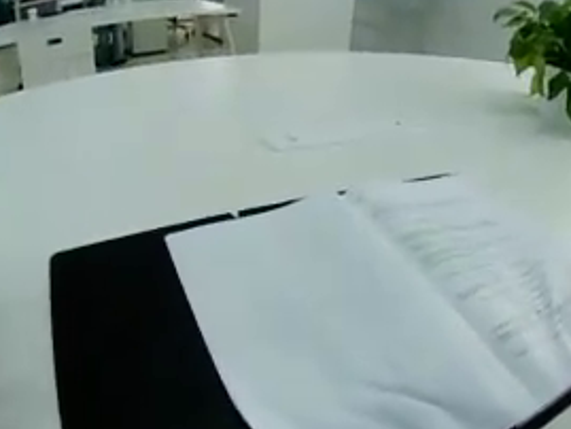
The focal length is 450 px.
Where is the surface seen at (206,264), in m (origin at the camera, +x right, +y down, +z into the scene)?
(-0.067, 0.042, 0.379)

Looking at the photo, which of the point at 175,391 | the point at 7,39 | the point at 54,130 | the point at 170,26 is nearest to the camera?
the point at 175,391

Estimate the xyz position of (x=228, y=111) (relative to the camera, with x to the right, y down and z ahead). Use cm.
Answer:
(-9.4, -17.2, 72.8)

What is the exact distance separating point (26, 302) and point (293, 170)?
1.106 ft

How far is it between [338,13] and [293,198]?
9.530 feet

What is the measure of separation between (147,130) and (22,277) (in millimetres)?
344

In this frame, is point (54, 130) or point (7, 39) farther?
point (7, 39)

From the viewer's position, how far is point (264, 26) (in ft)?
9.141

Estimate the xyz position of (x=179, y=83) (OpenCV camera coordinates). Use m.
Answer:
(-0.215, -0.273, 0.881)

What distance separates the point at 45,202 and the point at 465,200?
48.6 cm

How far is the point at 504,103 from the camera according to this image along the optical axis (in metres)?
0.956

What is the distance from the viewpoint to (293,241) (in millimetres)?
408

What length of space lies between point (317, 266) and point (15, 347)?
0.255 m

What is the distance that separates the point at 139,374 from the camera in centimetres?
27.5

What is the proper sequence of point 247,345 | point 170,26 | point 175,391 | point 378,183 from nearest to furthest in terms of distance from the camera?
point 175,391 → point 247,345 → point 378,183 → point 170,26

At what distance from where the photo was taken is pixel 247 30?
290.3cm

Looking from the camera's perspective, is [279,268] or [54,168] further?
[54,168]

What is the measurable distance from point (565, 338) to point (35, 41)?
7.904ft

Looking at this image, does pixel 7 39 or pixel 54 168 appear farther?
pixel 7 39

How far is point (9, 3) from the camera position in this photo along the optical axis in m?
4.252

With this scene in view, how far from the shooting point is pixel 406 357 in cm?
29.2

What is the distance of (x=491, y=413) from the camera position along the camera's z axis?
249mm

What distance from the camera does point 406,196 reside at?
0.485m
